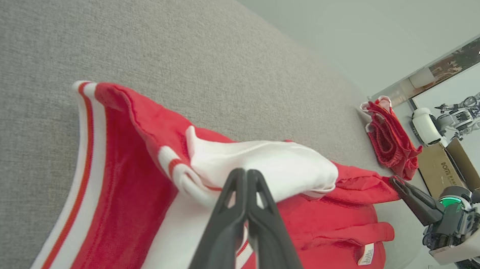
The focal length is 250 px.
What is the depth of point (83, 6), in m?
0.190
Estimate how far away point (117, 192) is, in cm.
15.6
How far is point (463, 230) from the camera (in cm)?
31.9
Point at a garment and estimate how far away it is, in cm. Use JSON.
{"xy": [396, 152], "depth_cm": 47.7}
